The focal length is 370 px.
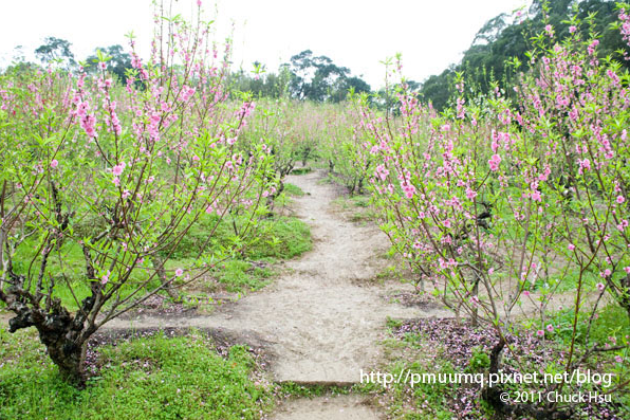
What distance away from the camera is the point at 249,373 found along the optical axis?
4.40 m

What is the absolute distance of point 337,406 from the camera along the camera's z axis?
407cm

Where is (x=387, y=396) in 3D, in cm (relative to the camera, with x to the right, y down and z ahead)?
(80, 207, 414)

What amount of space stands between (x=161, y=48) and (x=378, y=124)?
260 centimetres

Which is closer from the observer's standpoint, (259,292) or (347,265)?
(259,292)

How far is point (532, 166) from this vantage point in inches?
123

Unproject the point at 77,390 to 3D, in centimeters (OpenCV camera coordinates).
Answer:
(-235, 179, 368)

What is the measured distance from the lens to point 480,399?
3894 millimetres

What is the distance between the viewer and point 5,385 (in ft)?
12.0

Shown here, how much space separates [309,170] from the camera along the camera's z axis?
22.1 m

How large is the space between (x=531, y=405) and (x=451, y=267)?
146cm

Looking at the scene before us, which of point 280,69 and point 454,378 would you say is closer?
point 454,378

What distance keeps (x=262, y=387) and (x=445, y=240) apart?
260 cm

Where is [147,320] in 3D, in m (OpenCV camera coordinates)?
(-2.46, 1.62, 5.46)

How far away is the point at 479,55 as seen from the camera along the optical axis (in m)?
21.8

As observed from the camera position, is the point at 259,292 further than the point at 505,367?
Yes

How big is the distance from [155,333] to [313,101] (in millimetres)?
34564

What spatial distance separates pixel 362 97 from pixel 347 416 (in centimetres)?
362

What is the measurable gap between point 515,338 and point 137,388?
4.51 metres

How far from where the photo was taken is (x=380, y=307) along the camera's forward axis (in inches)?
255

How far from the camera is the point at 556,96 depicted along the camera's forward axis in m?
3.92

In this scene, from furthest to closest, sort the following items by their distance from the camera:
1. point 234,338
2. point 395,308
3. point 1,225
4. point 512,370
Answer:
point 395,308
point 234,338
point 512,370
point 1,225

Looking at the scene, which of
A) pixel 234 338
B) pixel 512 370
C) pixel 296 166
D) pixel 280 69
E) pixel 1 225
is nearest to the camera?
pixel 1 225
